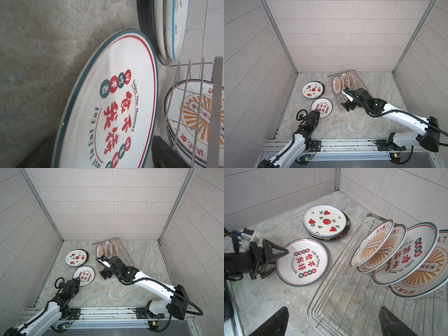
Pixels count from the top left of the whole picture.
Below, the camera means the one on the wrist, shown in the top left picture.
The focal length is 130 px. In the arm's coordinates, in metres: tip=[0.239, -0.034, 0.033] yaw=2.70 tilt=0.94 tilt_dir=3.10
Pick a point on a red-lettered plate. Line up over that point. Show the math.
Red-lettered plate: pixel (114, 105)
Going straight down, the gripper lands at: (80, 132)
Offset right in the picture ≈ 0.056 m
Offset up in the picture ≈ 0.002 m
Picture right, in the arm's axes = (cos(yaw), sin(yaw)) = (cos(2.70), sin(2.70)) = (-0.904, 0.427)
Picture up, in the arm's axes = (-sin(yaw), cos(yaw)) = (-0.427, -0.904)
Move = offset right × picture right + offset up × picture up = 0.056 × (-0.904, 0.427) + 0.002 × (-0.427, -0.904) = (-0.051, 0.022) m
Goal = tip + move = (0.239, -0.034) + (-0.051, 0.022) = (0.188, -0.012) m
Length of the move = √((-0.051)² + 0.022²) = 0.056 m
Lined up before the move (within 0.02 m)? 0.056 ≥ 0.02, so no
